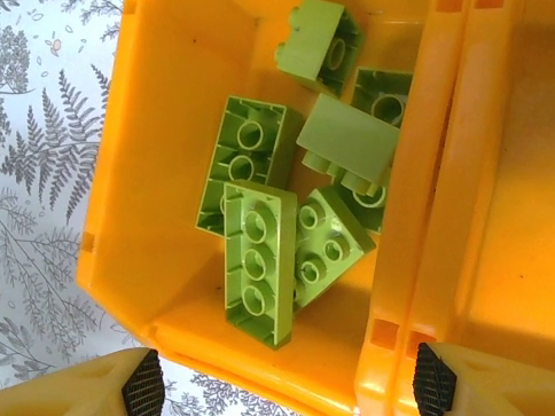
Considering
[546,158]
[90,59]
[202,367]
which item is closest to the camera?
[546,158]

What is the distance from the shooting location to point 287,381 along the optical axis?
0.168 meters

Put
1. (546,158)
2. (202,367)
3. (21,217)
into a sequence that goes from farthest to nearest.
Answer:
(21,217) → (202,367) → (546,158)

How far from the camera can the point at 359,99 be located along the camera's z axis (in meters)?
0.181

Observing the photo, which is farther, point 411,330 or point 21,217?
point 21,217

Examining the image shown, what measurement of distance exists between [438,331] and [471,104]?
5.7 centimetres

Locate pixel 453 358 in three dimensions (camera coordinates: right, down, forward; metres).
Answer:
(0.032, 0.027, 0.081)

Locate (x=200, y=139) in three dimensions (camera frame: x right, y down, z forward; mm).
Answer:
(-35, -31, 201)

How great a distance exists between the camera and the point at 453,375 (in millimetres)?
76

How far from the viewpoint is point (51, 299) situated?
0.959 ft

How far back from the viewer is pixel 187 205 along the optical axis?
0.668ft

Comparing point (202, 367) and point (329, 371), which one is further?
point (202, 367)

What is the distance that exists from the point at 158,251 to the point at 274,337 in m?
0.061

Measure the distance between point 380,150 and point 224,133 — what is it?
3.48 inches

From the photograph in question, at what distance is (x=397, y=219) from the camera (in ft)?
0.385

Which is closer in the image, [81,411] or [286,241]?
[81,411]

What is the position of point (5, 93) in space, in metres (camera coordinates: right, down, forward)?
(-0.198, -0.083, 0.323)

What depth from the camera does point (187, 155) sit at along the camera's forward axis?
0.197 m

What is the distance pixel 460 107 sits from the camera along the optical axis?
111 mm

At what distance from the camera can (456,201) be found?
110 millimetres

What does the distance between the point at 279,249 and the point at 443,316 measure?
0.235ft

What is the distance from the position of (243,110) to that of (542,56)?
4.94 inches

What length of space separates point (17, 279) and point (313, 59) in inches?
10.12
